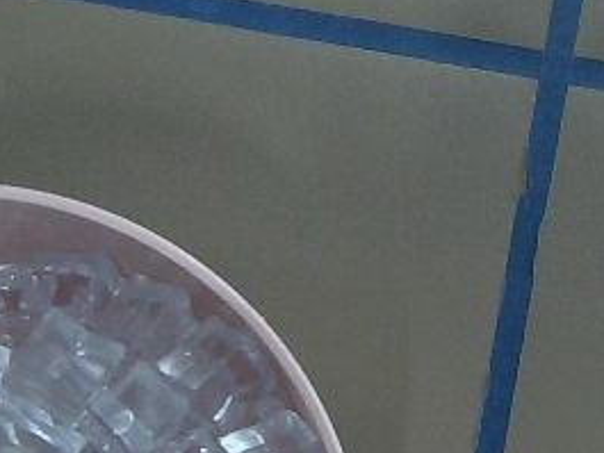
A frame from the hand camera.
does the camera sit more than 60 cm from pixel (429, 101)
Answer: No.
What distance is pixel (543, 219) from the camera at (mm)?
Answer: 351 mm.
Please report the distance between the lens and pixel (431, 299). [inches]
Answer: 13.9 in.
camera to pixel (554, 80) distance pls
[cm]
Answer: 35.5 cm.
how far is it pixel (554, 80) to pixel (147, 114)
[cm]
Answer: 13.9 cm.
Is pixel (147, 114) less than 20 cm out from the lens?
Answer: No.
